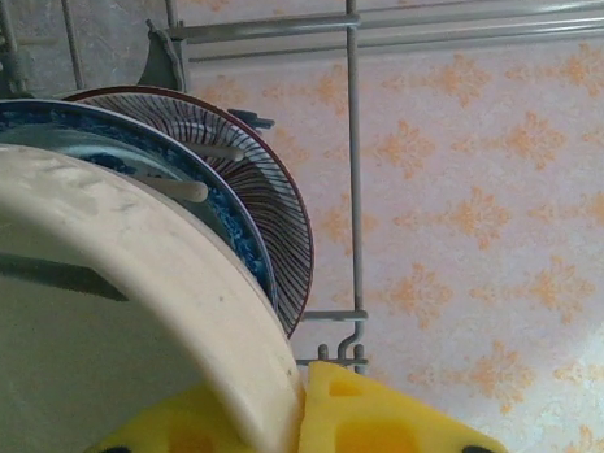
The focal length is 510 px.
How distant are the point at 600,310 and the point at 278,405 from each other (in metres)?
0.47

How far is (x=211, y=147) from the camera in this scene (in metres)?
0.15

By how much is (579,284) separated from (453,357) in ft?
0.43

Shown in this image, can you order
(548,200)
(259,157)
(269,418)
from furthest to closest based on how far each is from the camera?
(548,200), (259,157), (269,418)

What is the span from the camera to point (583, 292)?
456mm

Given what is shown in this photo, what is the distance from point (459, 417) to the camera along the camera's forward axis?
0.44 meters

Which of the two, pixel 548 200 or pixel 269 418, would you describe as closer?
pixel 269 418

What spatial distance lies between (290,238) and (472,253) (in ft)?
1.14

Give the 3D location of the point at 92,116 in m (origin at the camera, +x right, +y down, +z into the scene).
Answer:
(-0.047, -0.025, 0.111)

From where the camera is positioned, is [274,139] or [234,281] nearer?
[234,281]

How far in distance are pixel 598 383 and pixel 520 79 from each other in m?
0.29

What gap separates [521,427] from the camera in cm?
43.6

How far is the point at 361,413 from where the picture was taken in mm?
74

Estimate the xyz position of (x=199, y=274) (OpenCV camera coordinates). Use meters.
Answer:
(-0.015, 0.007, 0.072)

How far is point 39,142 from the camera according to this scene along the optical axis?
0.11m

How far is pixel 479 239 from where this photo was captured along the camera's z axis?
0.47 metres

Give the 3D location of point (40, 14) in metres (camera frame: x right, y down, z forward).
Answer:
(-0.137, -0.111, 0.257)

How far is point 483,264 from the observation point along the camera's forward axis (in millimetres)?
469

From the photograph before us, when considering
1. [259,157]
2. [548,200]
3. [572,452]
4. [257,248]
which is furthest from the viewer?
[548,200]

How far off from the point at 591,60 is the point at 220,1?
0.37 m

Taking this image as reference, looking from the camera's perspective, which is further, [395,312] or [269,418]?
[395,312]

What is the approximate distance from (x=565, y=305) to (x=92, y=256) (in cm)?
47.5

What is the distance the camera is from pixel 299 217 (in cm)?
16.4
